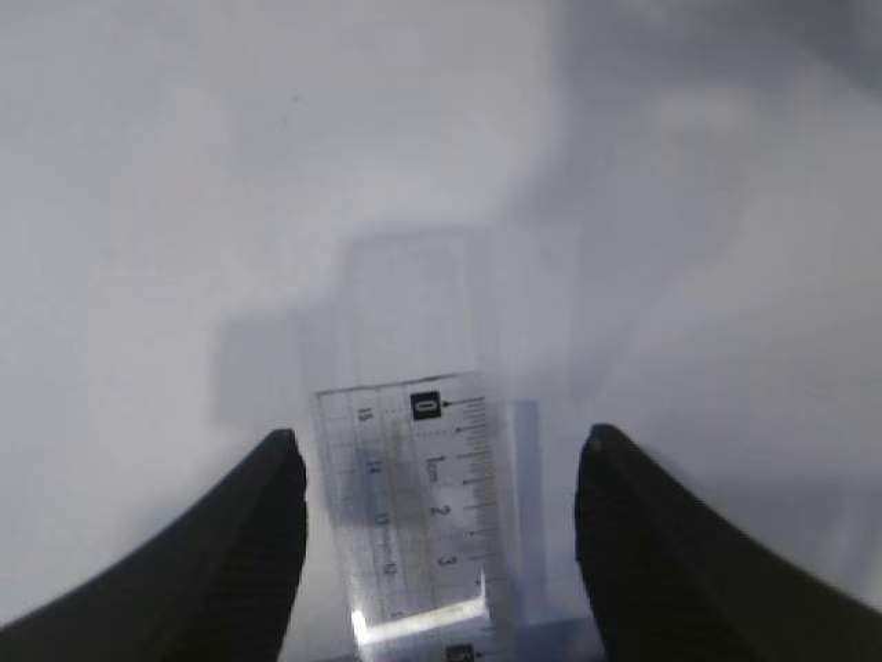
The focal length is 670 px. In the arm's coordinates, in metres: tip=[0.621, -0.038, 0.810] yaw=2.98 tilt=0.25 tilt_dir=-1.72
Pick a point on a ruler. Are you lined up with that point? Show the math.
Ruler: at (414, 510)
Spot straight below the gripper: (436, 446)
Offset right in the picture ≈ -0.004 m
Offset up in the picture ≈ -0.013 m
Picture right, in the arm's axes = (cos(yaw), sin(yaw)) = (cos(2.98), sin(2.98)) = (-0.987, 0.161)
Picture up, in the arm's axes = (-sin(yaw), cos(yaw)) = (-0.161, -0.987)
Move = offset right * picture right + offset up * picture up = -0.004 * (-0.987, 0.161) + (-0.013) * (-0.161, -0.987) = (0.006, 0.012) m
New position = tip + move = (0.621, -0.038) + (0.006, 0.012) = (0.627, -0.026) m
Distance to move = sqrt(0.006^2 + 0.012^2) = 0.013 m
Lined up (within 0.02 m)? 0.013 < 0.02, so yes
